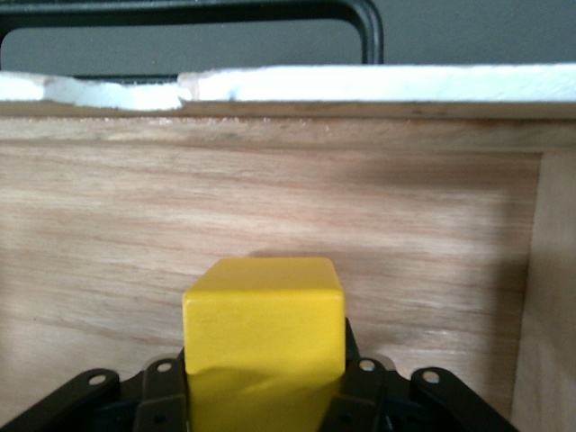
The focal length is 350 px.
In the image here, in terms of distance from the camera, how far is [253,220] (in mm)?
171

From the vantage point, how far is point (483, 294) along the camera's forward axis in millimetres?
164

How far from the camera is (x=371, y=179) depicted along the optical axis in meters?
0.160

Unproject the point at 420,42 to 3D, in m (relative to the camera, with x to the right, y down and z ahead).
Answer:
(0.089, -0.119, 0.236)

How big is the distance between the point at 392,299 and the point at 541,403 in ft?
0.238

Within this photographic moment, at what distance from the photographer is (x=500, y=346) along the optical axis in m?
0.168

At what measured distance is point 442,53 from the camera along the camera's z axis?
0.775 ft

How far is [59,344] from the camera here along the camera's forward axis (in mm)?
196

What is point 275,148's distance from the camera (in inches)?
6.40

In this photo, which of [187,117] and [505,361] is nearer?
[187,117]

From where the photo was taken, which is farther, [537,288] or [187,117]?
[537,288]

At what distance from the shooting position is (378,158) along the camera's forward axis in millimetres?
158

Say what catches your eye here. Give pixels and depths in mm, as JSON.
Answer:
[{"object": "block", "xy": [264, 314], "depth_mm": 101}]

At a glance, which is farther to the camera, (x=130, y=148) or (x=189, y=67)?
(x=189, y=67)

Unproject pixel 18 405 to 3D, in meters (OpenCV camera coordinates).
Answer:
(-0.163, 0.112, 0.207)

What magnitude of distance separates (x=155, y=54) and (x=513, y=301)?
0.906 feet

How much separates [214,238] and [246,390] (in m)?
0.086

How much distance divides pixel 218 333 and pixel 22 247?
0.502ft
